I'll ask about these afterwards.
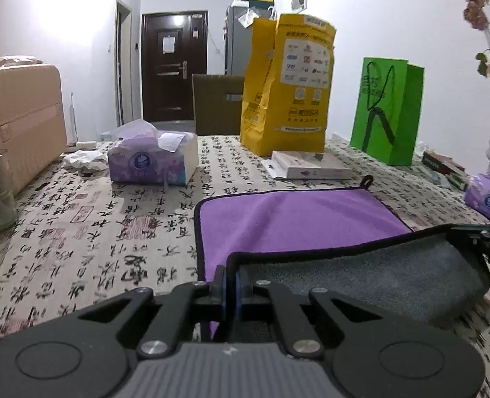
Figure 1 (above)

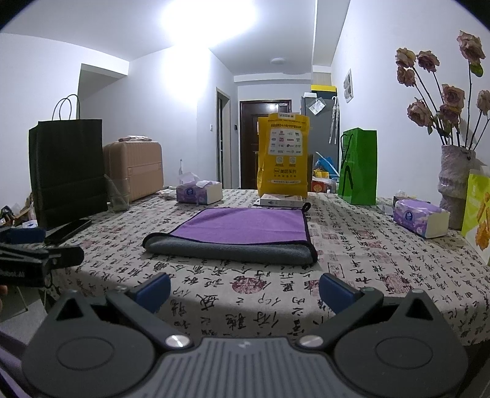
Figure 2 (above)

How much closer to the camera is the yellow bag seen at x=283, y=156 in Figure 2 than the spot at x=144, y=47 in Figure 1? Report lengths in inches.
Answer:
117.4 inches
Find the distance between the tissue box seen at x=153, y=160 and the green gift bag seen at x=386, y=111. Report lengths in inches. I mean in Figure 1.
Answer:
21.2 inches
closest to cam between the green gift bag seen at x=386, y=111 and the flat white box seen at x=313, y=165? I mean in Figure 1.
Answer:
The flat white box
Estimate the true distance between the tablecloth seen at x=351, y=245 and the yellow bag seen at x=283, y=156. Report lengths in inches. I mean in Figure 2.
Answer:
17.3 inches
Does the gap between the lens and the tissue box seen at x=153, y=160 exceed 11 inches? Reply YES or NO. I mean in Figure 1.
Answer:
YES
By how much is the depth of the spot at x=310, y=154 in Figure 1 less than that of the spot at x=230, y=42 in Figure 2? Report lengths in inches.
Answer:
88.0 inches
